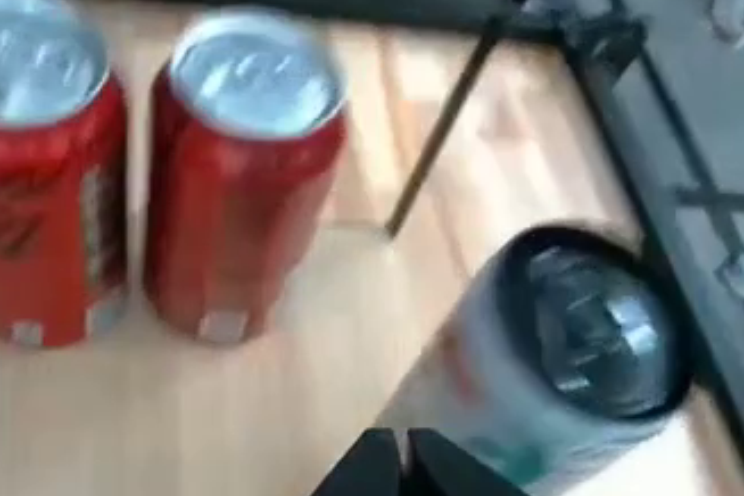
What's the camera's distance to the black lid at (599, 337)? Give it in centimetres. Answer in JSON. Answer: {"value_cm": 16.8}
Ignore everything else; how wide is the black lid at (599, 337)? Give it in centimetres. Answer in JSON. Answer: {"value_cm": 5.2}
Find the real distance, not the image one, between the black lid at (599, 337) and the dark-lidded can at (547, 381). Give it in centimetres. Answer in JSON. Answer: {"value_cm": 1.9}
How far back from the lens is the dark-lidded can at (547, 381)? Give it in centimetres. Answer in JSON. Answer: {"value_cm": 16.0}
